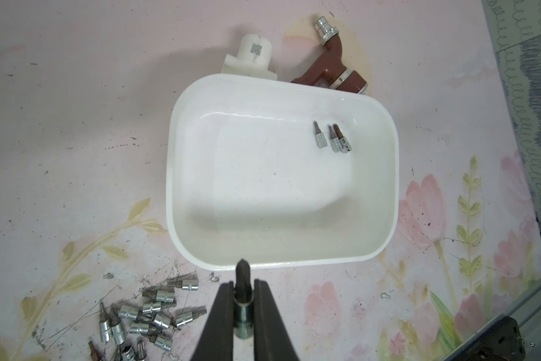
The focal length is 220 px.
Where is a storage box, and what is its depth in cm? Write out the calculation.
Location: (272, 261)
Opposite edges: (282, 82), (282, 266)
Apparent size = 266 - 82 = 184 px
Actual size ≈ 16.3 cm
Distance = focal length * actual size / apparent size = 220 * 16.3 / 184 = 19.5 cm
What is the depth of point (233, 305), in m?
0.081
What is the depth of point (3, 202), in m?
0.209
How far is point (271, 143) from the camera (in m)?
0.275
